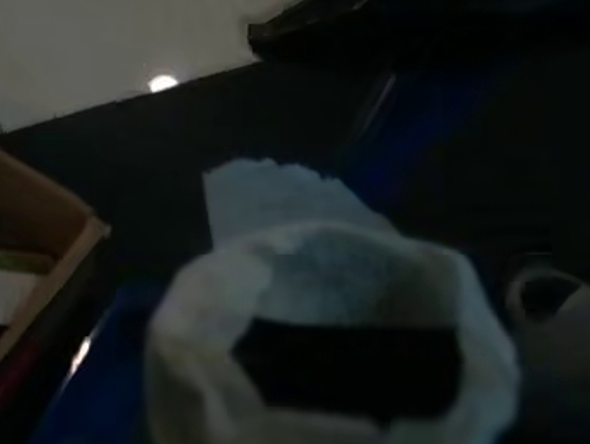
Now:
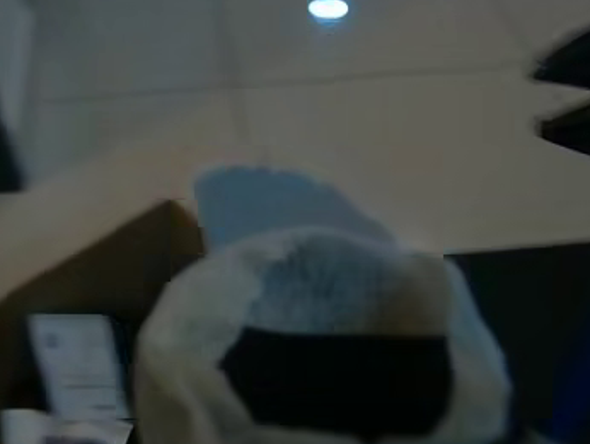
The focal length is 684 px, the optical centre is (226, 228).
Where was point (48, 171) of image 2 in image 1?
out of view
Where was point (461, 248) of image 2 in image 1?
[210, 70]
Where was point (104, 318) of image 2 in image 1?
out of view
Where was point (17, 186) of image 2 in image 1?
out of view
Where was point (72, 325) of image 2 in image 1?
out of view
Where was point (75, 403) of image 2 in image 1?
out of view
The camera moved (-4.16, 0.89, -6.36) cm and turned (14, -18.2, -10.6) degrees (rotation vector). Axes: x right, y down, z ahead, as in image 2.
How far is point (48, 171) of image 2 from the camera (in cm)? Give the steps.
Match in image 1: out of view, so can't triangulate
Depth ≈ 97.1 cm
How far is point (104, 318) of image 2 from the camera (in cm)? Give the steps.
Match in image 1: out of view, so can't triangulate
Depth ≈ 69.3 cm
